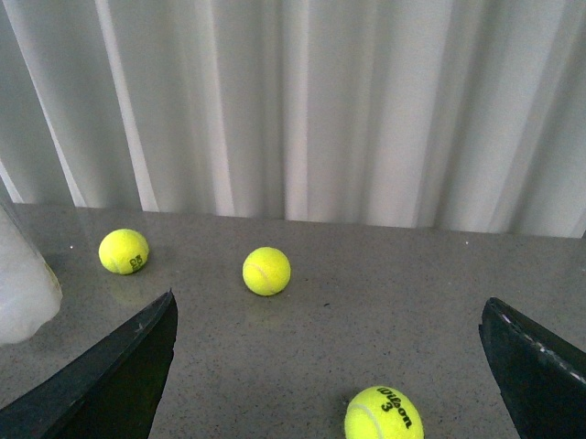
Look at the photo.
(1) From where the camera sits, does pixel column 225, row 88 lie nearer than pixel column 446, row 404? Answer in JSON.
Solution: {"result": false}
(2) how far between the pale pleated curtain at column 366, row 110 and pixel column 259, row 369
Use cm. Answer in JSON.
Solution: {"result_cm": 44.9}
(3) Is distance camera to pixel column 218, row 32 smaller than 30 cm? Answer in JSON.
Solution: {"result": false}
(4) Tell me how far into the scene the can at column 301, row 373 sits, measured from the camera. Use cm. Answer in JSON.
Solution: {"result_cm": null}
